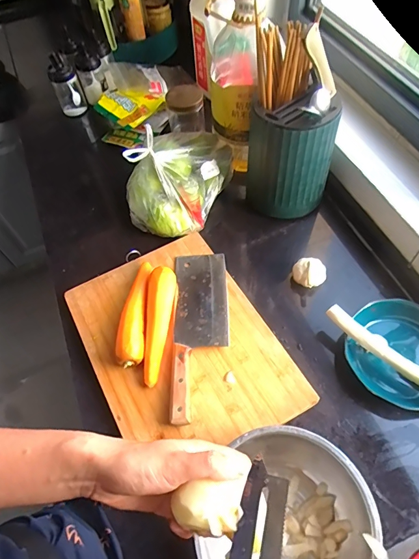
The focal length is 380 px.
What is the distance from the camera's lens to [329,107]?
0.61 m

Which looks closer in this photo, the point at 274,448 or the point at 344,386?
the point at 274,448

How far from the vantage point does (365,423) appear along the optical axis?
1.789ft

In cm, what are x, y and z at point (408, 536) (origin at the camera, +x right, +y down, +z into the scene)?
(25.0, 32.3, 47.4)

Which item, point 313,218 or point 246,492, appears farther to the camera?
point 313,218

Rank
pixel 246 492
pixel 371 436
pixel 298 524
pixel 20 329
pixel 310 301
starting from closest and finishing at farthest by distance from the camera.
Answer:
pixel 246 492
pixel 298 524
pixel 371 436
pixel 310 301
pixel 20 329

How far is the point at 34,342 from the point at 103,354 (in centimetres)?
117.8

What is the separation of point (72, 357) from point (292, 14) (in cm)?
93.3

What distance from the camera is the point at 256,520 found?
268 millimetres

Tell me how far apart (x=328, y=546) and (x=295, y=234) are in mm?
494

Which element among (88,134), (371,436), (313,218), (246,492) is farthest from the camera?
(88,134)

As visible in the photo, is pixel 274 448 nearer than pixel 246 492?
No

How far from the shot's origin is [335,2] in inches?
35.62

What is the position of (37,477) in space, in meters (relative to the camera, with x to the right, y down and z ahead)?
(-0.134, 0.153, 0.292)

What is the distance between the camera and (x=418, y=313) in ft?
1.93

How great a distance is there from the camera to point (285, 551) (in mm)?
472

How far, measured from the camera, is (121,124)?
86.1cm

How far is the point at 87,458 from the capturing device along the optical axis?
290 millimetres

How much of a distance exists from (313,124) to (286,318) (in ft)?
1.02

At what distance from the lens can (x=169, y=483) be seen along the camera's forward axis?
0.909ft

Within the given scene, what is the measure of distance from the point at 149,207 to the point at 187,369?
312 millimetres

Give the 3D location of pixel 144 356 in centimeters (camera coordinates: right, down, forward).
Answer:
(-9.8, 11.5, 56.4)

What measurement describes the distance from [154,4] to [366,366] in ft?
3.59
